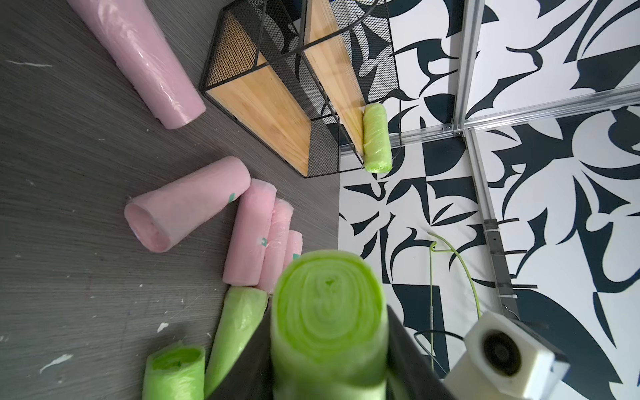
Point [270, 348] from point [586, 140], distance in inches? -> 38 in
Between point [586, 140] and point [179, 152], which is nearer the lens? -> point [179, 152]
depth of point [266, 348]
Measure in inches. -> 3 in
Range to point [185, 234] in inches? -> 9 in
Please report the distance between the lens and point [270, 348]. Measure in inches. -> 3 in
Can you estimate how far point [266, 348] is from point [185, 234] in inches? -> 8 in
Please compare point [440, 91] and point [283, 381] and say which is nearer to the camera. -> point [283, 381]
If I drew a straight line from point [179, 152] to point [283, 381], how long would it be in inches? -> 11 in
